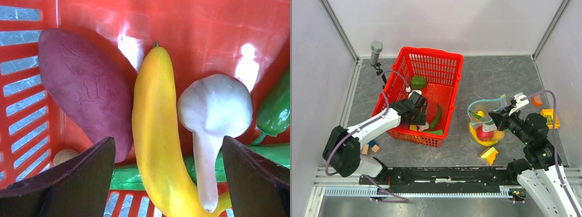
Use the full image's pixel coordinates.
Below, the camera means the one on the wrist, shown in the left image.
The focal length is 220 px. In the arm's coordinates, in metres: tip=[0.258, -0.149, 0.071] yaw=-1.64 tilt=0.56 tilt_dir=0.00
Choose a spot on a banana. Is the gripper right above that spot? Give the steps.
Banana: at (157, 144)
Where the gripper would land: (168, 133)
Gap right in the image ≈ -0.007 m
Gap up in the image ≈ -0.008 m
Image right, in the arm's axes = (cos(yaw), sin(yaw)) = (cos(-1.64), sin(-1.64)) = (-0.069, -0.998)
Image up, in the arm's axes = (-sin(yaw), cos(yaw)) = (0.998, -0.069)
Move = gap right · image right + gap up · image up = -0.007 · (-0.069, -0.998) + (-0.008) · (0.998, -0.069) = (-0.008, 0.008) m
Goal = tip + move = (0.258, -0.149) + (-0.008, 0.008) = (0.250, -0.141) m
Distance to move = √((-0.008)² + 0.008²) = 0.011 m
Lined up (within 0.02 m)? 0.011 < 0.02, so yes
